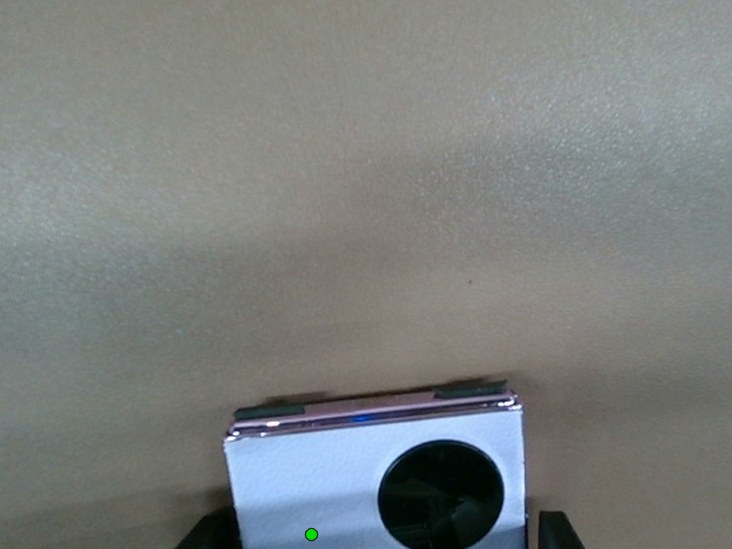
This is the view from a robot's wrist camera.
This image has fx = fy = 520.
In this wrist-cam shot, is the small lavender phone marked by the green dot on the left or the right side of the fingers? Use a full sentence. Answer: For alignment with the small lavender phone marked by the green dot, the direction of travel is left.
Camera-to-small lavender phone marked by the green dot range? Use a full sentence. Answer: The image puts the small lavender phone marked by the green dot at a depth of 13.1cm.
